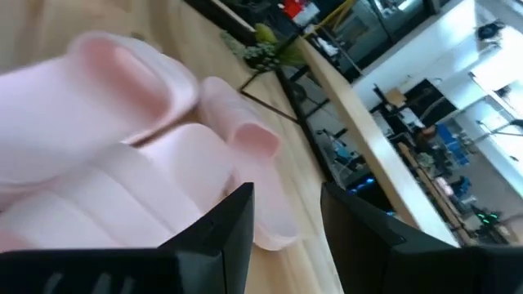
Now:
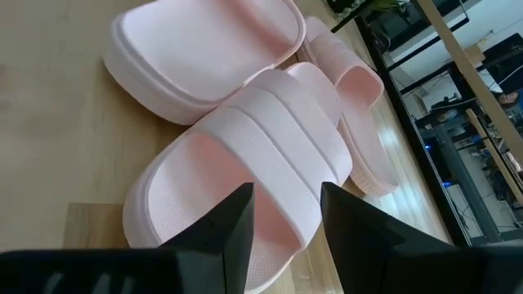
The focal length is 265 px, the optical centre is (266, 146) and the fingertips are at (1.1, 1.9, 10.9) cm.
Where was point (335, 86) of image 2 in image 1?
[227, 143]
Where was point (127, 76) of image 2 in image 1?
out of view
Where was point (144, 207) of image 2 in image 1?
out of view
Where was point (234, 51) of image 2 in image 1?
[100, 121]
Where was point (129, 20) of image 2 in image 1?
out of view
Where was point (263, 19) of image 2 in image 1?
[151, 83]
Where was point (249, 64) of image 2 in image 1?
[115, 133]
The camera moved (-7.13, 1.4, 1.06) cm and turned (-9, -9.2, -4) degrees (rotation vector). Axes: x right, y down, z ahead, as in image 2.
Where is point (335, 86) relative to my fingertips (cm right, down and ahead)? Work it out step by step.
Same point in image 1: (227, 143)
Lens distortion: small
Without the rotation = (227, 143) rotated by (9, 9.2, 4) degrees = (271, 100)
Disparity in x = 271 - 335 = -64 px
Pixels from centre = 271 - 266 = 5 px
Depth = (focal length * move right - pixels from centre * move ahead) / disparity = (265 * (-7.13) - 5 * 1.06) / (-64) = (-1889.45 - 5.3) / (-64) = -1894.75 / (-64) = 29.6 cm
Right of the camera = (x - centre x) * depth / focal length = (335 - 266) * 29.6 / 265 = 7.7 cm
Down from the camera = (y - centre y) * depth / focal length = (86 - 146) * 29.6 / 265 = -6.7 cm
From the fingertips = (right, down, depth) - fingertips = (7.7, -6.7, 29.6) - (1.1, 1.9, 10.9) = (6.6, -8.6, 18.7) cm
Is that point where the fingertips would close? no
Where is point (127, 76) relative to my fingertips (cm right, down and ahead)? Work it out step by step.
Same point in image 1: out of view, so can't triangulate
Depth: about 14.0 cm
Right of the camera: about -7.5 cm
Down from the camera: about -3.8 cm
From the fingertips = (right, down, depth) - fingertips = (-7.5, -3.8, 14.0) - (1.1, 1.9, 10.9) = (-8.6, -5.7, 3.1) cm
Is that point where the fingertips would close? no
